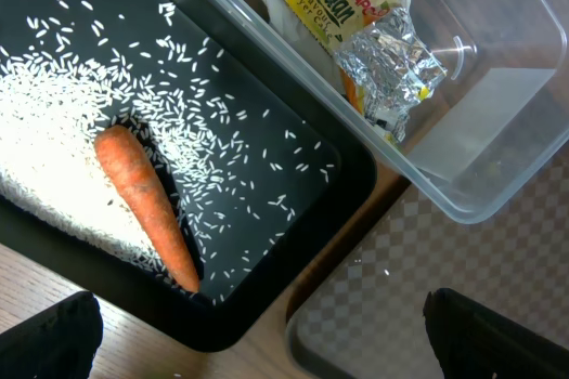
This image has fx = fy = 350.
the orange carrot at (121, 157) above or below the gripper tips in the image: above
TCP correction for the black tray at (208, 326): left: 4cm, down: 15cm
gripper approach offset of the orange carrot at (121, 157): 13cm
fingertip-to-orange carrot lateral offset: left: 9cm
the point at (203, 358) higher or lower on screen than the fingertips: lower
